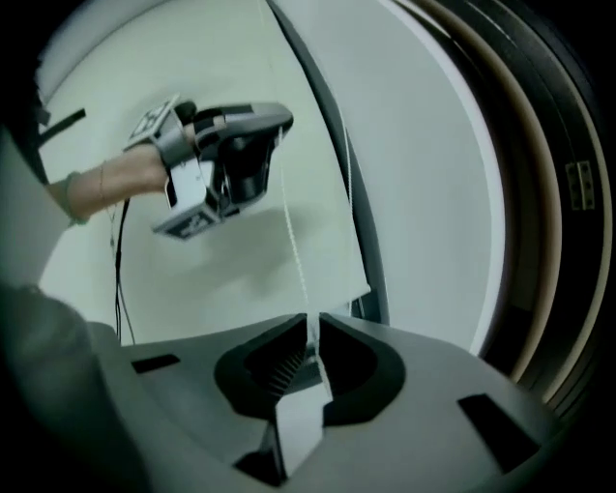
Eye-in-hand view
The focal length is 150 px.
> How far into the scene is the point at (x=198, y=254), counting from the camera? Tell me briefly.
Approximately 27.0 cm.
> How far off is the point at (x=363, y=218) from the point at (x=247, y=137)? Answer in a sentence.
The distance is about 29.9 cm.
> From where the camera stands, is the point at (x=287, y=177) or the point at (x=247, y=137) closer? Answer in a sentence.
The nearer one is the point at (x=247, y=137).
> Looking at this photo, what's the depth of the point at (x=383, y=149)? Tell me briefly.
22.4 cm, roughly.
> Less than 20 cm from the camera: is that where the point at (x=212, y=301) is?
No.
> What depth does the camera see the point at (x=252, y=317) at? Tell me briefly.
Somewhere near 30.7 cm.
